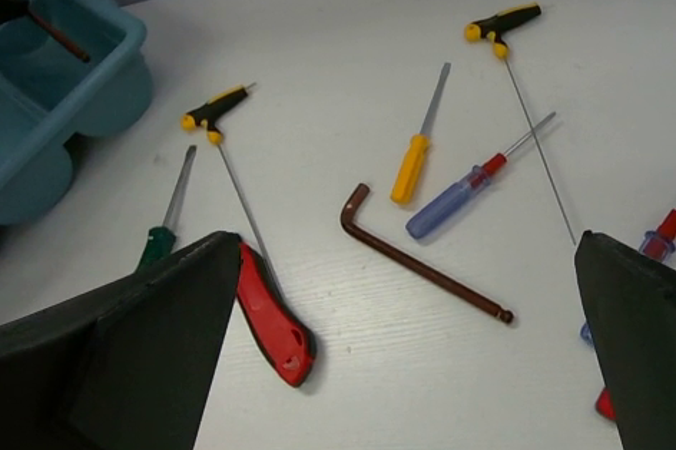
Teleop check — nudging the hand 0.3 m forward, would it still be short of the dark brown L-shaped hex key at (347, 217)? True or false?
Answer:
False.
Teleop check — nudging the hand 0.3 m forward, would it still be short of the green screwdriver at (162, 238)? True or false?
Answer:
False.
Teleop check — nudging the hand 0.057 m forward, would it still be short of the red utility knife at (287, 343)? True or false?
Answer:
True.
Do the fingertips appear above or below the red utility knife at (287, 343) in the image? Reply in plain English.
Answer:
In the image, the fingertips are above the red utility knife at (287, 343).
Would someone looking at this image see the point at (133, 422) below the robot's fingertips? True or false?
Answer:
True.
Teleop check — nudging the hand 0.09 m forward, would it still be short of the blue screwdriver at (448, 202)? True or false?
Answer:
True.
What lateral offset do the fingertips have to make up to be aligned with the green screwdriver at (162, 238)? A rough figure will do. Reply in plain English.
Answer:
Lining my fingers up with the green screwdriver at (162, 238) takes a sideways move of 23 cm to the left.
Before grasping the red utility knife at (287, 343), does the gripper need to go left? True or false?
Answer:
True.
